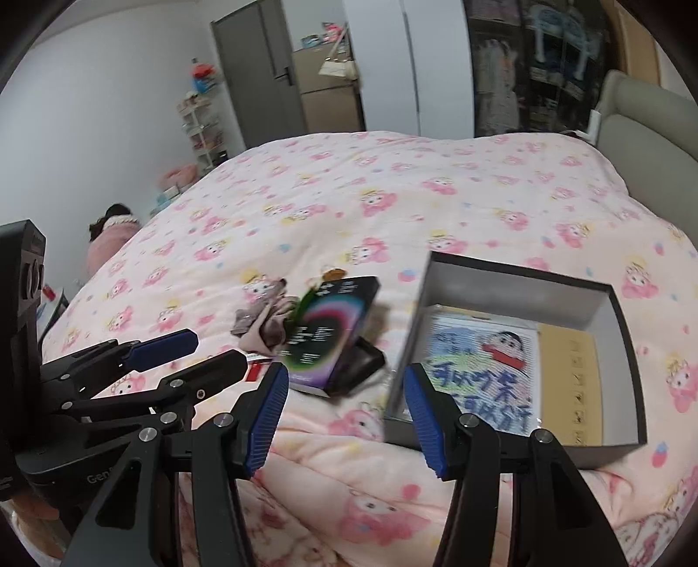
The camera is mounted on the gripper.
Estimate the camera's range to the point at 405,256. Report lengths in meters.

I'd estimate 0.486 m.

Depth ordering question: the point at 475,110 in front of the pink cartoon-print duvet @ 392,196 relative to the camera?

no

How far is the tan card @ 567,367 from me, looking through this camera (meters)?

It's roughly 0.266 m from the lens.

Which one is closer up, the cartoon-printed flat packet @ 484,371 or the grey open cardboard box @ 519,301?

Pretty sure it's the cartoon-printed flat packet.

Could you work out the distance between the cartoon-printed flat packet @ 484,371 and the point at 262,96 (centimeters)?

My estimate is 294.3 cm.

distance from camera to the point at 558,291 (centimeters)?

Estimated at 29.4 cm.

